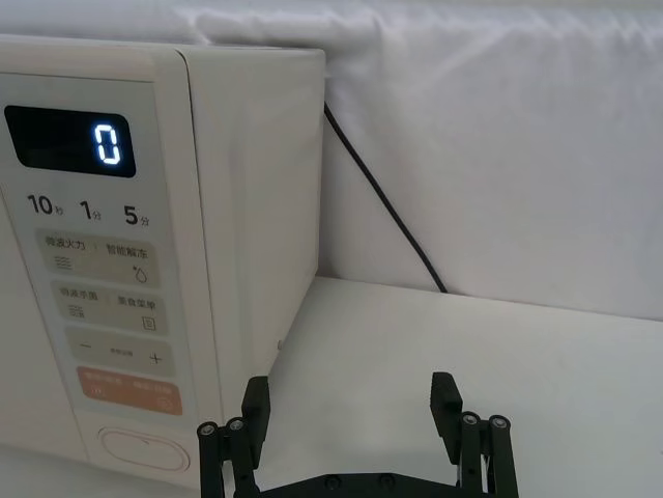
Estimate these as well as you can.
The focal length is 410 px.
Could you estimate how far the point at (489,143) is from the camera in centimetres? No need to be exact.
40 cm

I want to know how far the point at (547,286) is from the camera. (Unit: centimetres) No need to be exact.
46 cm

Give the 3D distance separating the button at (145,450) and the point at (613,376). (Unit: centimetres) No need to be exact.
39 cm

